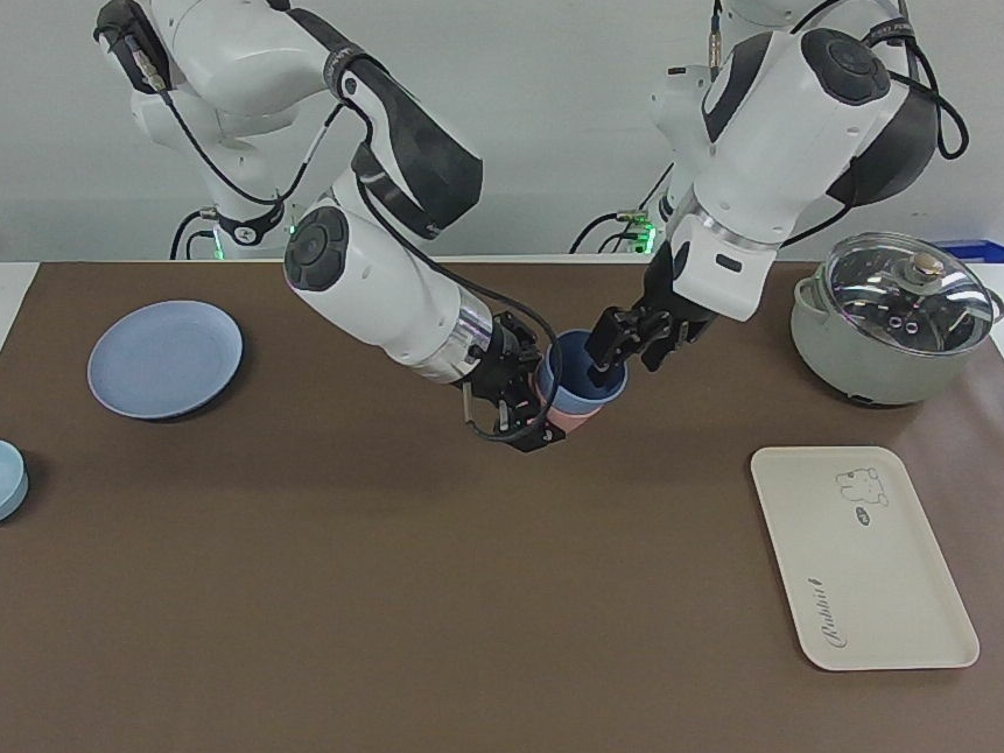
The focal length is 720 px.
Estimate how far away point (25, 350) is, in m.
1.110
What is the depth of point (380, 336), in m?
0.583
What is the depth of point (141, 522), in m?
0.948
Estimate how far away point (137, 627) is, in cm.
86.7
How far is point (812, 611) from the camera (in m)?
0.887
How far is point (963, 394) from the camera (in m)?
1.095
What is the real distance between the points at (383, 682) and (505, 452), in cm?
34.6
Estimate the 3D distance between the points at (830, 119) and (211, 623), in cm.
82.7
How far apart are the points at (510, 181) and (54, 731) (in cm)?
154.4
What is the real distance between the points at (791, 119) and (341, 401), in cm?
74.5
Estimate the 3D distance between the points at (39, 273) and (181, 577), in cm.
64.7
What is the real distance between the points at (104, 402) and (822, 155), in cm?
97.4
